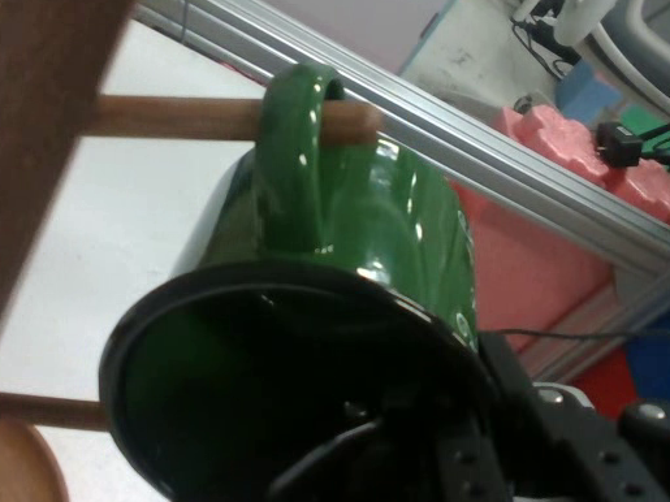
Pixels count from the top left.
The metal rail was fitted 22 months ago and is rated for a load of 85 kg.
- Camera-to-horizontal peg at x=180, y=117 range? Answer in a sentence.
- The camera sees the horizontal peg at x=180, y=117 at a depth of 171mm.
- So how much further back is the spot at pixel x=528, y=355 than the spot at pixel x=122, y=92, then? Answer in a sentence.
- Seen from the camera, the spot at pixel x=528, y=355 lies further off than the spot at pixel x=122, y=92 by about 739mm.
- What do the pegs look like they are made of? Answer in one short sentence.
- The pegs look like they are made of wood.
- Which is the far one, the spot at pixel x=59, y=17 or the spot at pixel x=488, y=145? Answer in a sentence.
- From the camera's viewpoint, the farther of the spot at pixel x=59, y=17 and the spot at pixel x=488, y=145 is the spot at pixel x=488, y=145.
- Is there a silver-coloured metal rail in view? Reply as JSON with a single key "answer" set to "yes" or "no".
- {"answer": "yes"}
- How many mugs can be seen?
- Just one mug
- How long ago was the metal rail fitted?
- 22 months ago
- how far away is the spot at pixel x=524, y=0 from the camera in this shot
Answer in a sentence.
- In this image, the depth of the spot at pixel x=524, y=0 is roughly 3117mm.
